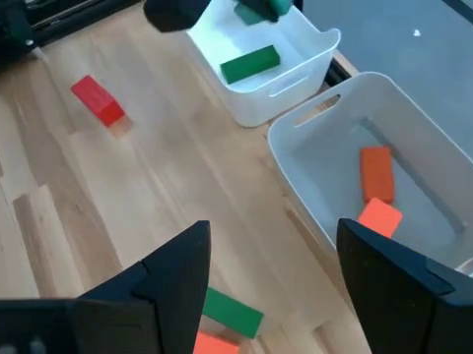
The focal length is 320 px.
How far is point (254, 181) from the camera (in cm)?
36.8
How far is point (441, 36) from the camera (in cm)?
148.4
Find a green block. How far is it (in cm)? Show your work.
Pixel: (225, 310)
Edge pixels: (225, 325), (237, 301)
Size in pixels = sqrt((237 - 225)^2 + (325 - 301)^2) = 27 px
Real size: about 2.5 cm
Depth = focal length * real size / size in pixels = 320 * 2.5 / 27 = 29.6 cm
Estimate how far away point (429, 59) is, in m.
1.435
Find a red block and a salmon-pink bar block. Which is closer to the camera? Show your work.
Red block: at (94, 94), depth: about 39.5 cm
Salmon-pink bar block: at (380, 217), depth: about 27.4 cm
Compare the depths: 27.4 < 39.5
Closer to the camera: salmon-pink bar block
